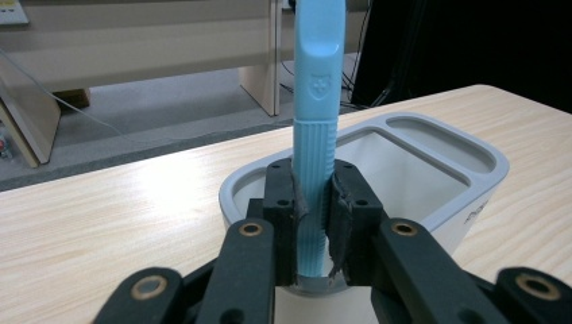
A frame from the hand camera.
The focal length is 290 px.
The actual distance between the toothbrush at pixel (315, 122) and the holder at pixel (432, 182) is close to 116 mm.
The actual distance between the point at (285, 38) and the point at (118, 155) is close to 1026 mm.
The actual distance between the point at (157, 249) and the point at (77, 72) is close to 1285 mm.
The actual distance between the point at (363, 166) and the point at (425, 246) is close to 143 mm.
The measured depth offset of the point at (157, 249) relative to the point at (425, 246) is 175 mm.
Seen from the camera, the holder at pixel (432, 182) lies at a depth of 170 mm.
